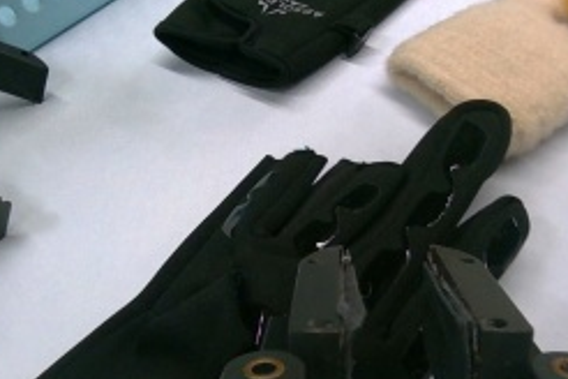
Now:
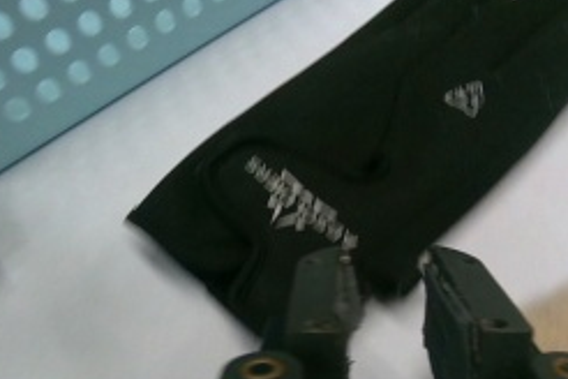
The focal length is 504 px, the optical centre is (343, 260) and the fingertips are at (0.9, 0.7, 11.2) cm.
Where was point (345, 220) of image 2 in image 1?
[314, 7]
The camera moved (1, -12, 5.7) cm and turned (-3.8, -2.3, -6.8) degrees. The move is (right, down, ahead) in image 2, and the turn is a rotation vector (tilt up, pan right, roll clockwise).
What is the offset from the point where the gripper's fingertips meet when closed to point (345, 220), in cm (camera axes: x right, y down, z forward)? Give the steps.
Match in image 1: (314, 7)
Lens distortion: small
Without the rotation = (314, 7) rotated by (3.8, 2.3, 6.8) degrees = (367, -37)
Parallax in y = -37 - 220 = -257 px
Pixels from centre = -37 - 260 = -297 px
Depth = (focal length * move down - pixels from centre * move ahead) / parallax = (504 * (-12) - (-297) * 5.7) / (-257) = (-6048 - (-1692.9)) / (-257) = -4355.1 / (-257) = 16.9 cm
Right of the camera = (x - centre x) * depth / focal length = (345 - 343) * 16.9 / 504 = 0.1 cm
Down from the camera = (y - centre y) * depth / focal length = (220 - 260) * 16.9 / 504 = -1.3 cm
From the fingertips = (right, down, depth) - fingertips = (0.1, -1.3, 16.9) - (0.9, 0.7, 11.2) = (-0.8, -2.0, 5.7) cm
Would the fingertips close on that exact spot? no
